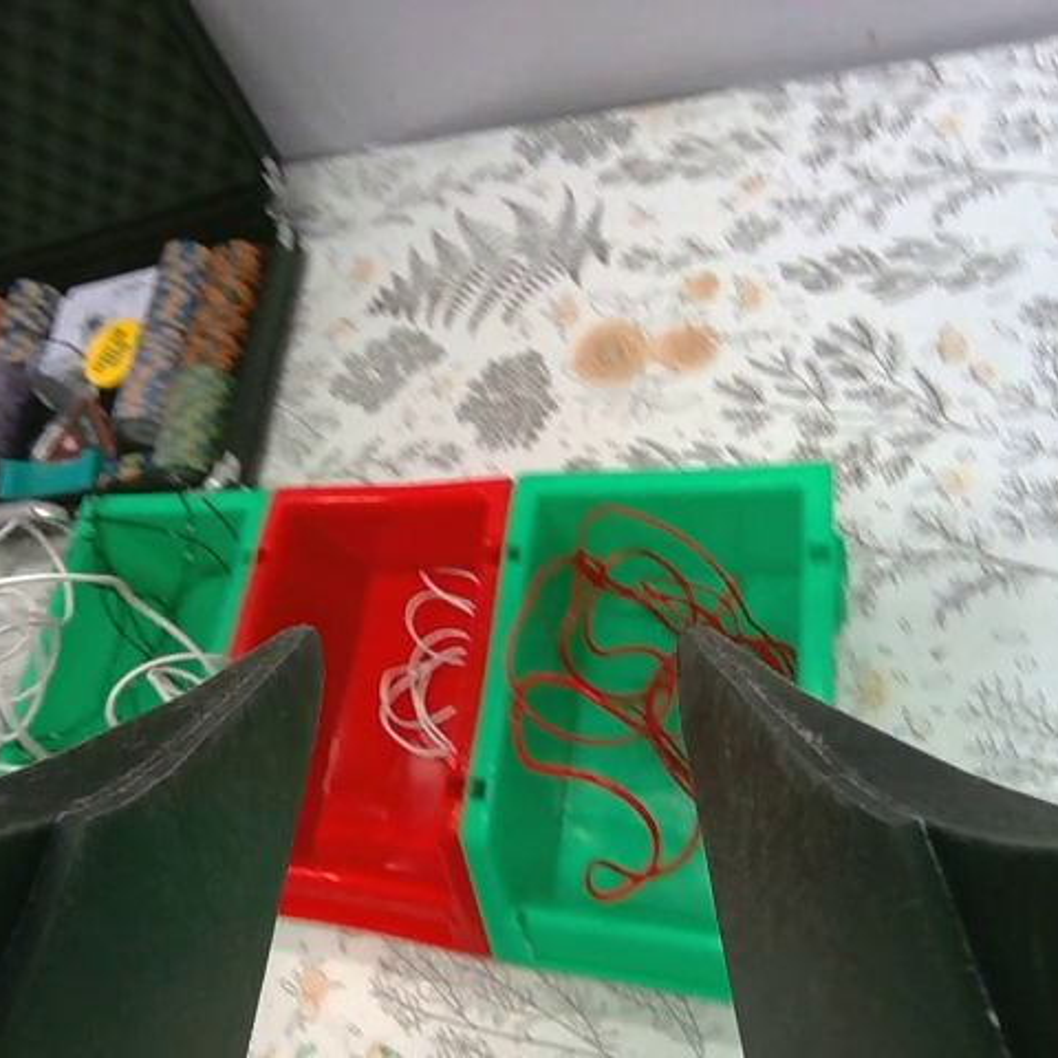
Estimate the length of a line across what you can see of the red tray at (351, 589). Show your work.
True size ~ 18.0 cm
Edges: (355, 927), (376, 487)
Size in pixels = sqrt((376 - 355)**2 + (927 - 487)**2) = 441 px
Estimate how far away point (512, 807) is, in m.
0.31
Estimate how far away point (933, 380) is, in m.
0.38
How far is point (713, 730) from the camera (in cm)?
12.6
